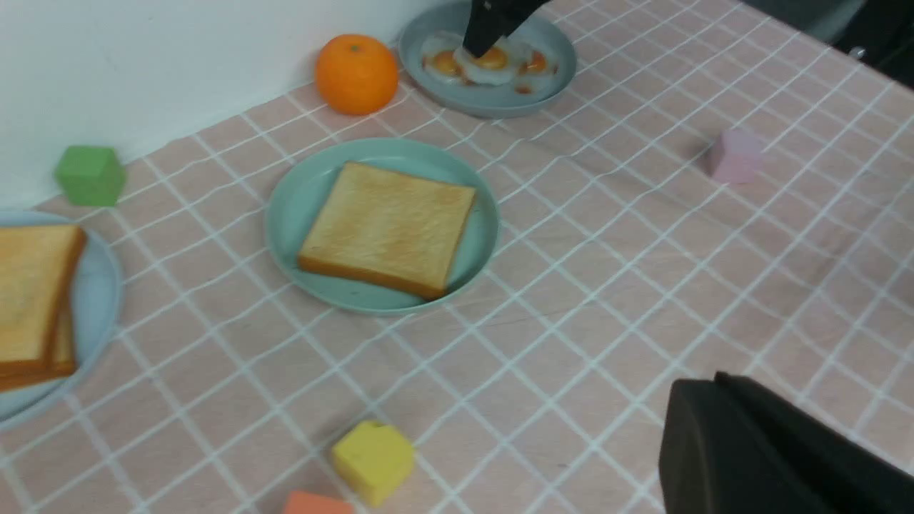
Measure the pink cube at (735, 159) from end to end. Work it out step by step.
True size ~ 5.2 cm
Opposite edges: (735, 128), (735, 183)
Apparent size = 183 - 128 = 55 px
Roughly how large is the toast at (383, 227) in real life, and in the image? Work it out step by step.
True size ~ 12.1 cm
Opposite edges: (319, 212), (457, 245)
Apparent size = sqrt((457 - 319)**2 + (245 - 212)**2) = 142 px
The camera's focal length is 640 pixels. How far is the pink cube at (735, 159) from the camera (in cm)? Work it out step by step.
Depth = focal length * true size / apparent size = 640 * 5.2 / 55 = 60.5 cm
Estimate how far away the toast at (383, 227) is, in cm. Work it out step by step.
Depth = focal length * true size / apparent size = 640 * 12.1 / 142 = 54.5 cm
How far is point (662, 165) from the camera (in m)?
0.66
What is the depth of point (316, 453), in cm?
42.9
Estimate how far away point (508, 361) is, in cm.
48.8
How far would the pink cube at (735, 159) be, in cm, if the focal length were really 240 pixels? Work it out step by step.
Depth = focal length * true size / apparent size = 240 * 5.2 / 55 = 22.7 cm
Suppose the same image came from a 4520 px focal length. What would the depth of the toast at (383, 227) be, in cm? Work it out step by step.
Depth = focal length * true size / apparent size = 4520 * 12.1 / 142 = 385.2 cm
